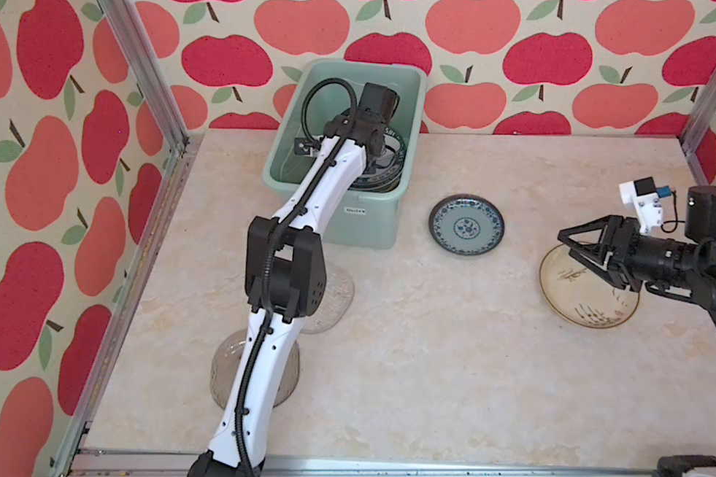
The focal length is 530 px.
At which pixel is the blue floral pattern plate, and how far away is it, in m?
(459, 225), 1.074 m
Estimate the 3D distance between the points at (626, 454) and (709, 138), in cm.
73.3
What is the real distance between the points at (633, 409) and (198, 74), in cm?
104.0
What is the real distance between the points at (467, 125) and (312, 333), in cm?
60.7
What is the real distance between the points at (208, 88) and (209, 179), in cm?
19.9
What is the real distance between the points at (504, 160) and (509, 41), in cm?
25.9
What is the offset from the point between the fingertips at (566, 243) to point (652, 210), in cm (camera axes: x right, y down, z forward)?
10.4, -4.8, -4.1
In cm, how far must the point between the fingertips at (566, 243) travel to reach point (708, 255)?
19.5
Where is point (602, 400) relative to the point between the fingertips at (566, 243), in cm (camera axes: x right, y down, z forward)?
9.1, 26.5, 10.8
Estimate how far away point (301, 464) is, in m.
0.943
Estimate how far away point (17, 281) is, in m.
0.755
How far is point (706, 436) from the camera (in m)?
0.827
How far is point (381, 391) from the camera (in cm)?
87.3
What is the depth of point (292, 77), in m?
1.150
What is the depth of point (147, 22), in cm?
103.9
